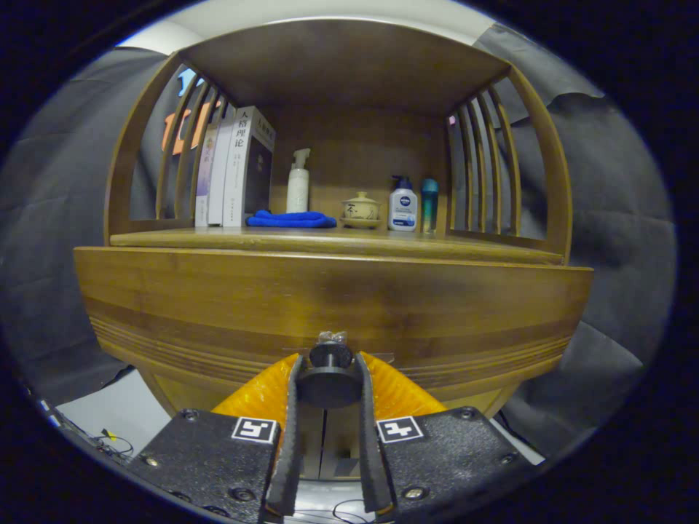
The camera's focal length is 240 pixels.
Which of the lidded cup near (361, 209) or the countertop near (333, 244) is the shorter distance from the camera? the countertop
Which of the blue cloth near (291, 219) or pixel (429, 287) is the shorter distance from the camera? pixel (429, 287)
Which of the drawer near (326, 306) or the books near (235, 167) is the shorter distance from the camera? the drawer
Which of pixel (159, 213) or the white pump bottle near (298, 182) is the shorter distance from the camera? pixel (159, 213)
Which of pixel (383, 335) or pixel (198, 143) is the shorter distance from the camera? pixel (383, 335)
